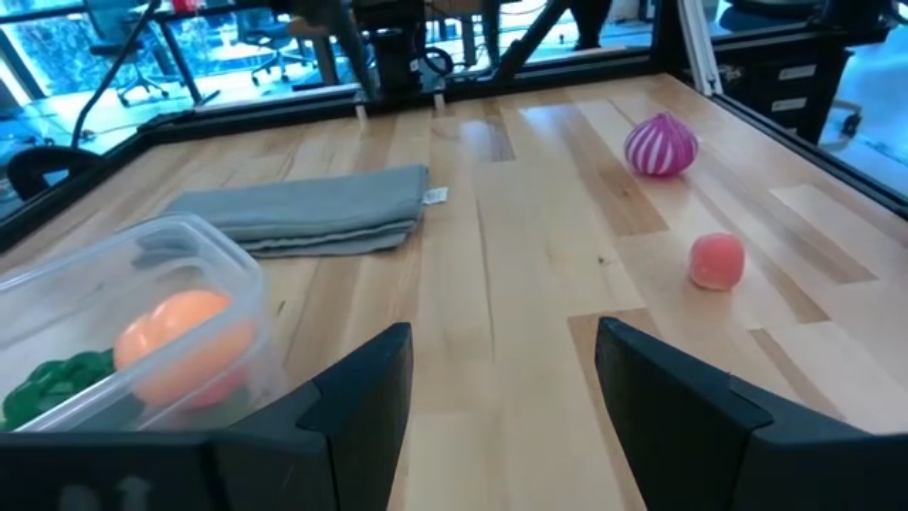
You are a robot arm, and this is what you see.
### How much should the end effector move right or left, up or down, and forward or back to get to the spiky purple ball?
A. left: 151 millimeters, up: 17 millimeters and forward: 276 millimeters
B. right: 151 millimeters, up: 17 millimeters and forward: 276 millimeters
B

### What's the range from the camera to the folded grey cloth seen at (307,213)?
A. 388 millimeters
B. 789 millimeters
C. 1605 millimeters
A

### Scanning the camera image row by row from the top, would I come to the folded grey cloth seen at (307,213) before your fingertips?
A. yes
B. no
A

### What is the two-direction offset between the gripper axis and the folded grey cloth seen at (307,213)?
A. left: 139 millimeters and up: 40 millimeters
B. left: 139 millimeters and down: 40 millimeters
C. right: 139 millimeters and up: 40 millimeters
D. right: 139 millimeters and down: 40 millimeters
B

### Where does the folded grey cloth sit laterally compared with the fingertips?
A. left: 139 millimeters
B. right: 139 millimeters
A

